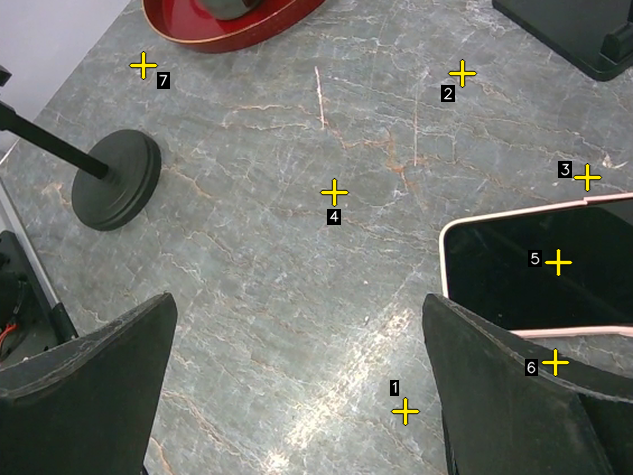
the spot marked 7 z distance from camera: 51 centimeters
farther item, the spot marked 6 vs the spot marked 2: The spot marked 2
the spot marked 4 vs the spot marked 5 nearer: The spot marked 5
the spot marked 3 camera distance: 27 centimeters
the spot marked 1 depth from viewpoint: 26 centimeters
